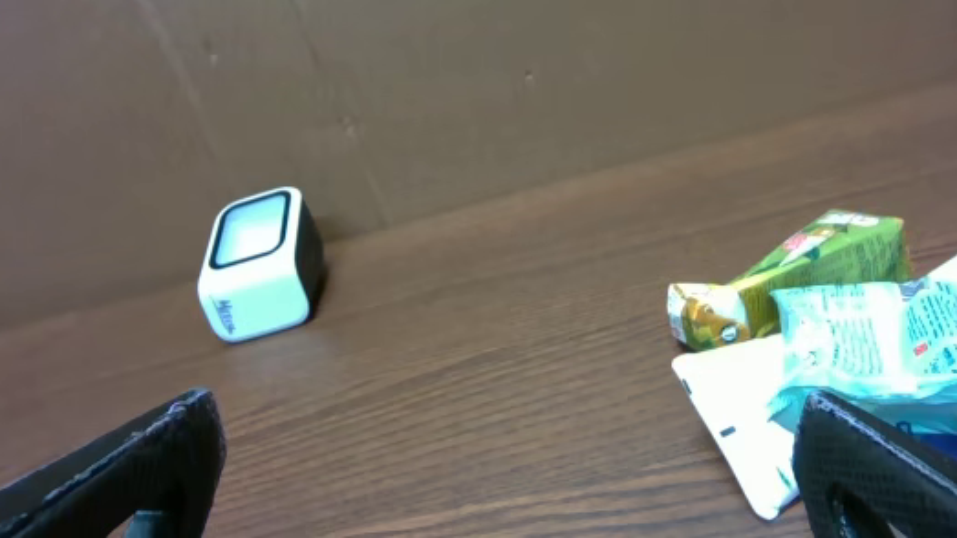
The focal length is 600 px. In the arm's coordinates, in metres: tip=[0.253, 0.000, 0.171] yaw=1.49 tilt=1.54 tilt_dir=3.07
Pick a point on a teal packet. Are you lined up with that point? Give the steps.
Teal packet: pixel (877, 344)
Where the gripper would land, going straight down: below the picture
Error right in the picture ~ 0.117 m
Error up in the picture ~ 0.114 m
Picture right, in the arm's axes = (cos(yaw), sin(yaw)) = (cos(1.49), sin(1.49)) = (0.081, 0.997)
Picture up, in the arm's axes = (-sin(yaw), cos(yaw)) = (-0.997, 0.081)
Move = error right * picture right + error up * picture up = 0.117 * (0.081, 0.997) + 0.114 * (-0.997, 0.081) = (-0.104, 0.126) m
Goal = tip + move = (0.253, 0.000) + (-0.104, 0.126) = (0.149, 0.126) m
Distance to move = sqrt((-0.104)**2 + 0.126**2) = 0.163 m
Lined up (within 0.02 m)? 0.163 >= 0.02, so no
